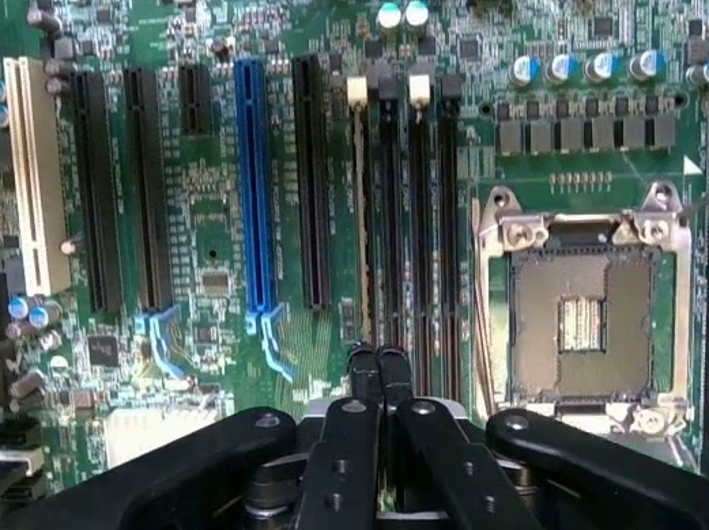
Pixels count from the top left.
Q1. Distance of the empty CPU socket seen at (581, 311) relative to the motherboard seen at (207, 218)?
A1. 14.2 centimetres

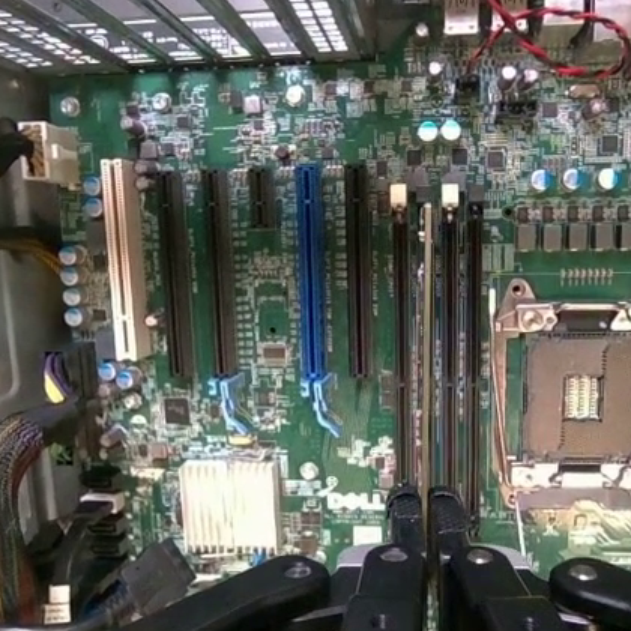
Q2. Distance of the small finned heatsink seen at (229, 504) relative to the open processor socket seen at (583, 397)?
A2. 16.5 centimetres

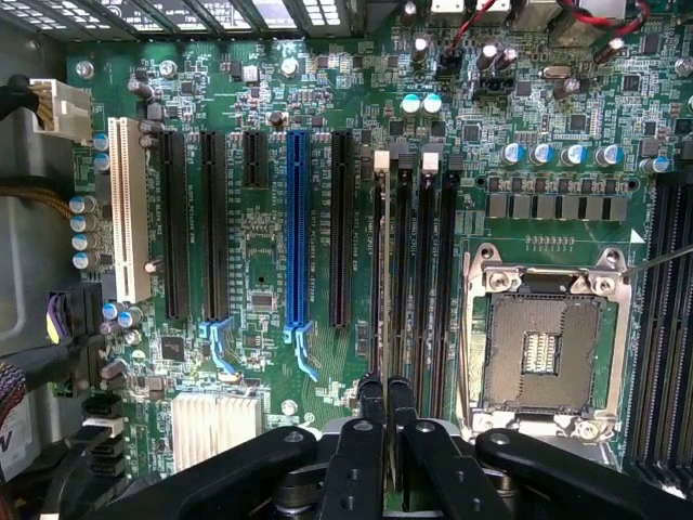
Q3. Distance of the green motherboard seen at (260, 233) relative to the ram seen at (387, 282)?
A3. 6.5 centimetres

